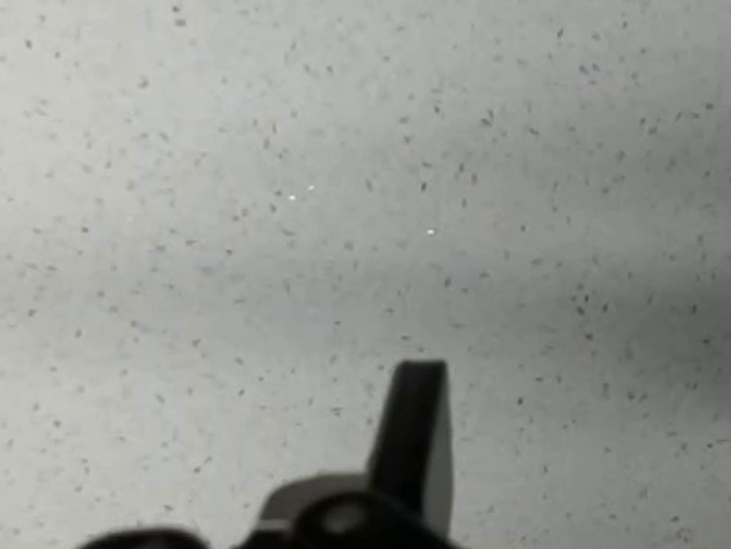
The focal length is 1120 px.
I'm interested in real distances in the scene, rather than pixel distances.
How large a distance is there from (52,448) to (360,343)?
0.120 meters

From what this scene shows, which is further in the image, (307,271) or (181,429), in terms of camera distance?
(181,429)

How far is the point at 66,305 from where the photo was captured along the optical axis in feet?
1.323

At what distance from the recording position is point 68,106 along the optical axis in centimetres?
37.7

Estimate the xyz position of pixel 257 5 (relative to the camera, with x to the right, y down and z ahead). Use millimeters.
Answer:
(-32, -83, 355)

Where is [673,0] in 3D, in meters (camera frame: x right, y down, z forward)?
(0.094, -0.084, 0.334)

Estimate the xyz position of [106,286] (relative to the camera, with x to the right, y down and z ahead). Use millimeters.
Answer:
(-86, 4, 399)

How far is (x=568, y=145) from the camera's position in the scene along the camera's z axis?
35.6 cm

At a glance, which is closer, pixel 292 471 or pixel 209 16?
pixel 209 16

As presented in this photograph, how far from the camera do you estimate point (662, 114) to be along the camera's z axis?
1.138 feet

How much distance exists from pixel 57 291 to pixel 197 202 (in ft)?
0.197

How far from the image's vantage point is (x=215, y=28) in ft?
1.181

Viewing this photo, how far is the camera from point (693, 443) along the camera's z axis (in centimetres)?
38.7

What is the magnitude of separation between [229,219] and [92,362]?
74 millimetres

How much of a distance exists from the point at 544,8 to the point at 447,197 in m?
0.069

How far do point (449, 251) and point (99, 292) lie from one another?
120 mm

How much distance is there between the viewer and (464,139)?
0.360 metres

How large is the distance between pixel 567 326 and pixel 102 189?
0.161 metres

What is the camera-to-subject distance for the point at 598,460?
396 millimetres

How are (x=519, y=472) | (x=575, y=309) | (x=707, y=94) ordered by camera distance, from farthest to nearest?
1. (x=519, y=472)
2. (x=575, y=309)
3. (x=707, y=94)

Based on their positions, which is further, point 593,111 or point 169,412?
point 169,412

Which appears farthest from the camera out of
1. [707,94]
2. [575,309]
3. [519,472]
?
[519,472]

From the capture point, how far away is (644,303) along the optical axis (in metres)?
0.371
